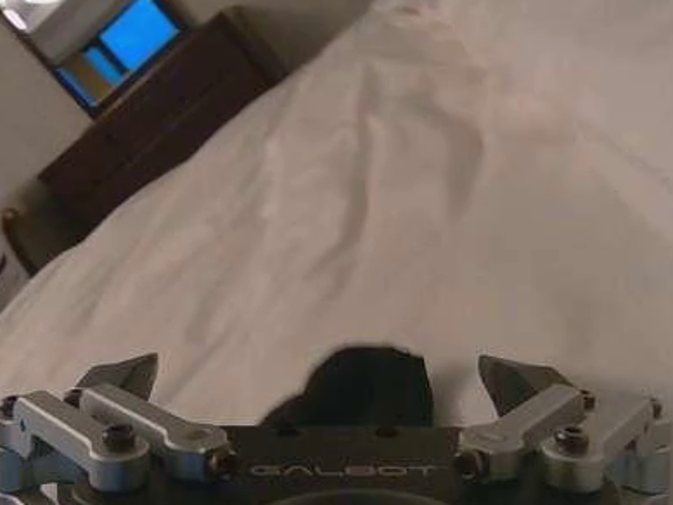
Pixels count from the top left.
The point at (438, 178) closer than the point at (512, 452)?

nope

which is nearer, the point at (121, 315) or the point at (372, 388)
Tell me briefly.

The point at (372, 388) is closer.

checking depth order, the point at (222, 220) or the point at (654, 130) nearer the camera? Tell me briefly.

The point at (654, 130) is closer to the camera.

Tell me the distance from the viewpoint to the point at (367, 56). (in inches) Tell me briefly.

About 31.3 inches from the camera.

